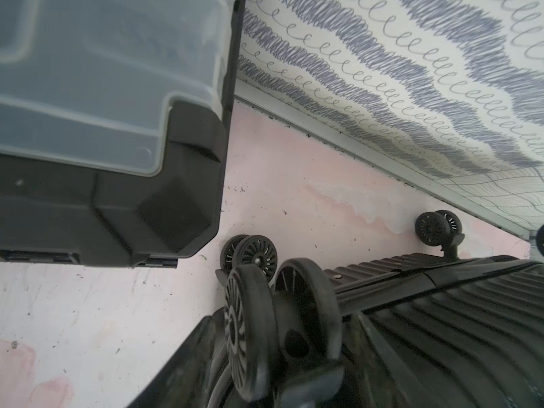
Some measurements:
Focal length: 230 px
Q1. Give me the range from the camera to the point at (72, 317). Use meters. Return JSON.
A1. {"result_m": 0.224}

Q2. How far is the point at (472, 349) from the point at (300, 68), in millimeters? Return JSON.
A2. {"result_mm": 260}

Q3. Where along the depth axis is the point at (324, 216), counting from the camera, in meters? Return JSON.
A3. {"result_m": 0.318}

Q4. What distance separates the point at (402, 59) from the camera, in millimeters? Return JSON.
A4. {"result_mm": 202}

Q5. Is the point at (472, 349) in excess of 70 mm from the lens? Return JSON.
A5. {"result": true}

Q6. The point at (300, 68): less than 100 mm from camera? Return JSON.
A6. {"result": false}

